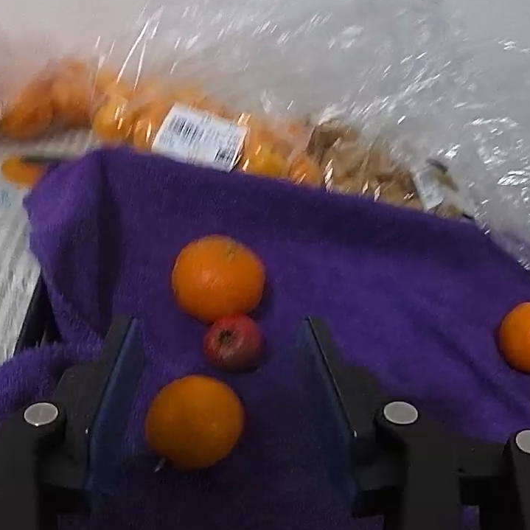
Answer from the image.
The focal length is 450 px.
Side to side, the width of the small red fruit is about 0.025 meters.
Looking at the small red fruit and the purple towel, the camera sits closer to the small red fruit.
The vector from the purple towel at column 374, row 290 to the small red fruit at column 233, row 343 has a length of 0.115 meters.
